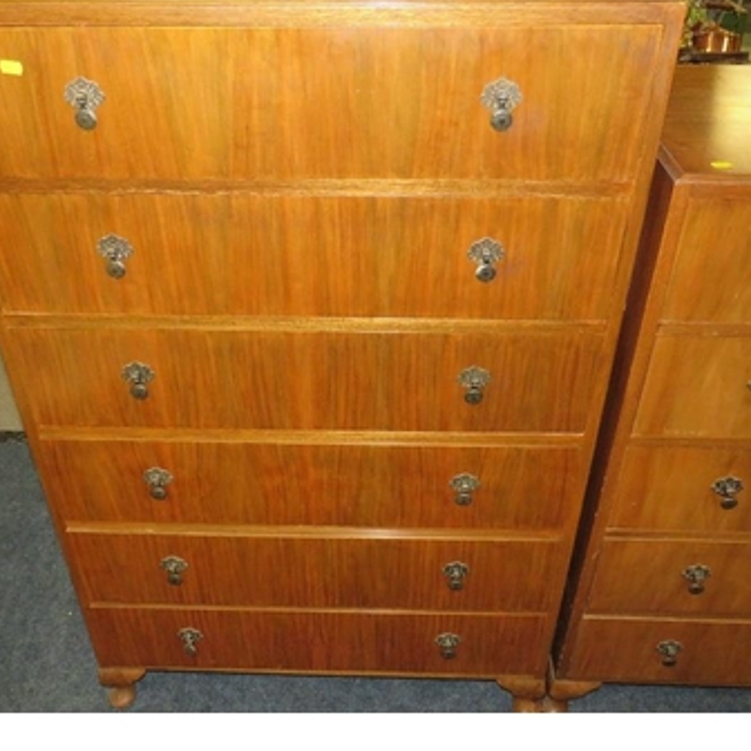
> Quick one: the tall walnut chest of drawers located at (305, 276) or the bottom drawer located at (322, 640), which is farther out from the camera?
The bottom drawer
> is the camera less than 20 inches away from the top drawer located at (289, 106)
Nope
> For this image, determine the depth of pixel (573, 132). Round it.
Around 43 inches
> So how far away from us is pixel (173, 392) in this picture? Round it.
Around 50 inches
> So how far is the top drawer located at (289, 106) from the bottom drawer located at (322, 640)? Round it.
Around 34 inches
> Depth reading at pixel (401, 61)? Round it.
Around 41 inches
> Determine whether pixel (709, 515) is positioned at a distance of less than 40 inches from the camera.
Nope
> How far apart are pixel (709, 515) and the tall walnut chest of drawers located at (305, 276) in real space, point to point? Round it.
Around 26 inches
